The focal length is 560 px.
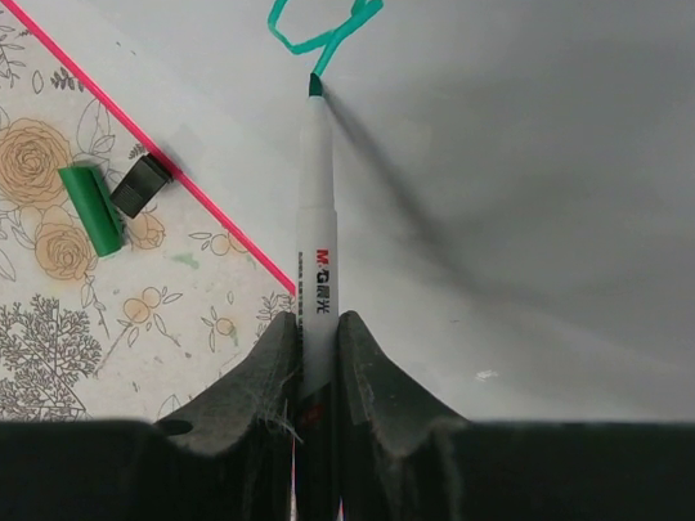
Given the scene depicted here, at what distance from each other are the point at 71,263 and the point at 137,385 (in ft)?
0.218

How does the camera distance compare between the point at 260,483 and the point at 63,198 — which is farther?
the point at 63,198

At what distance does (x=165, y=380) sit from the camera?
0.266m

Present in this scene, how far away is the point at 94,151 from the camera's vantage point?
24.0cm

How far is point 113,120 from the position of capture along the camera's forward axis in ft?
0.778

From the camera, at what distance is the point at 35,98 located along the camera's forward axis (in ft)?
0.765

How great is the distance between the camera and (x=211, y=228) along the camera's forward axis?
250 millimetres

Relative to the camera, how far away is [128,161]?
0.241 m

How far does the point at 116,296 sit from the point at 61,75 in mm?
101

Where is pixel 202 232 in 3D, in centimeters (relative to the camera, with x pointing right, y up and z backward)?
(-6.6, 1.3, -25.0)

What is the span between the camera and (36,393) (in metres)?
0.265

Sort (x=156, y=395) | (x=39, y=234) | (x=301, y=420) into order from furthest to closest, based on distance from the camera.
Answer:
1. (x=156, y=395)
2. (x=39, y=234)
3. (x=301, y=420)

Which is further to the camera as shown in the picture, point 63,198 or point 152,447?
point 63,198

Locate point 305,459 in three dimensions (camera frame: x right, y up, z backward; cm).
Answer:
(-0.9, -4.1, -11.5)

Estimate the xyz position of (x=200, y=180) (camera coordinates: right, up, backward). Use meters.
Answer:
(-0.059, 0.032, -0.219)

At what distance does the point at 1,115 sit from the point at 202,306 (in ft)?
0.400

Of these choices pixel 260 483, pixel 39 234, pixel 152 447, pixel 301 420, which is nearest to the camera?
pixel 152 447

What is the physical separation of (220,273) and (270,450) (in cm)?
18.8

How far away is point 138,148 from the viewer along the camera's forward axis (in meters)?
0.240

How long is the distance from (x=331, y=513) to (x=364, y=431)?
52mm

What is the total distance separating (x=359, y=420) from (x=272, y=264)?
156 mm

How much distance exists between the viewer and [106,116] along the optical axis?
23.7 cm
